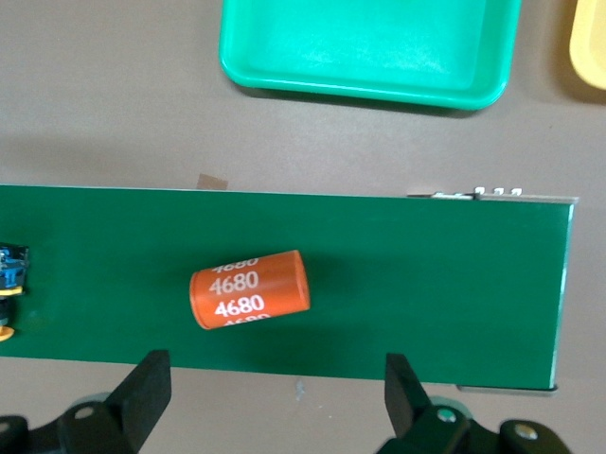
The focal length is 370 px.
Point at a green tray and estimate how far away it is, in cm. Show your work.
Position in the image: (436, 52)
Opposite edges: (220, 54), (511, 54)
Apparent size = 511 − 220 = 291 px
Physical size ≈ 25.3 cm
Distance from the camera = focal length × physical size ÷ apparent size = 370 × 25.3 ÷ 291 = 32.2 cm
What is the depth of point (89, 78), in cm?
35.6
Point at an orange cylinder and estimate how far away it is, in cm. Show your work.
Position in the image: (263, 288)
Opposite edges: (190, 302), (306, 279)
Apparent size = √((306 − 190)² + (302 − 279)²) = 118 px
Physical size ≈ 8.0 cm
Distance from the camera = focal length × physical size ÷ apparent size = 370 × 8.0 ÷ 118 = 25.1 cm
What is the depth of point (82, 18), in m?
0.351
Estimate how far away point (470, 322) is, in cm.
28.9
